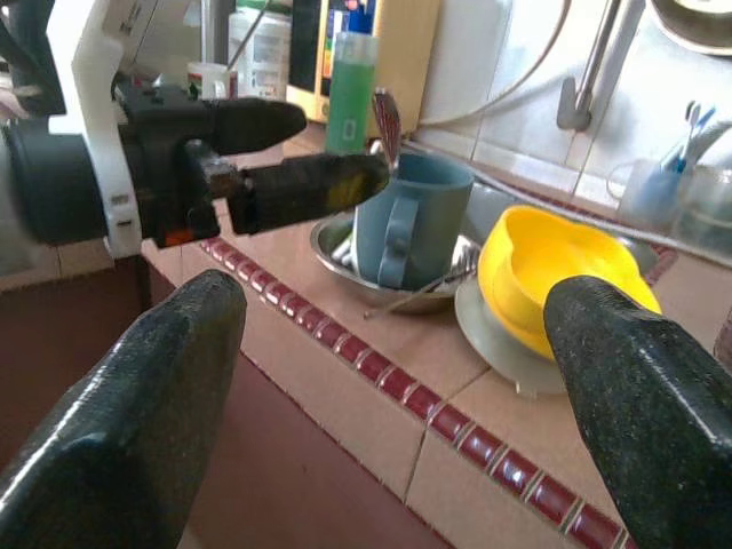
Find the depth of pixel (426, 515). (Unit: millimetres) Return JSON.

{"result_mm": 266}

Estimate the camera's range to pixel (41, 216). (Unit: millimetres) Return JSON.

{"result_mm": 149}

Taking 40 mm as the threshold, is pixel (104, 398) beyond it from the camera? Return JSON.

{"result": true}

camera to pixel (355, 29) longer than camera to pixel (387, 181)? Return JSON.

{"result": true}

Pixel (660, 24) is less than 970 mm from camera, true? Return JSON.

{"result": true}

